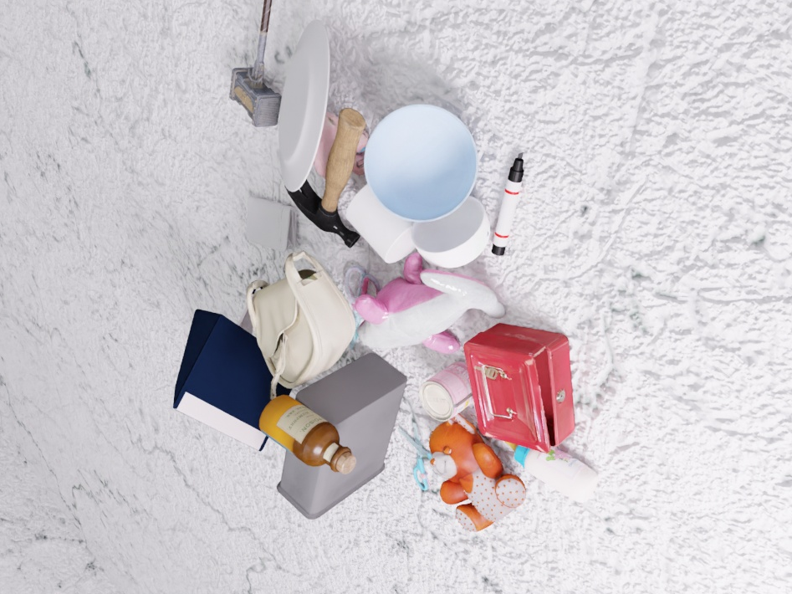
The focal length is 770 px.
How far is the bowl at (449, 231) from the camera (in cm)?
102.8
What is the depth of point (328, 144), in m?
1.119
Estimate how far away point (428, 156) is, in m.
0.975
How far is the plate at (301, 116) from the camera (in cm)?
109.9
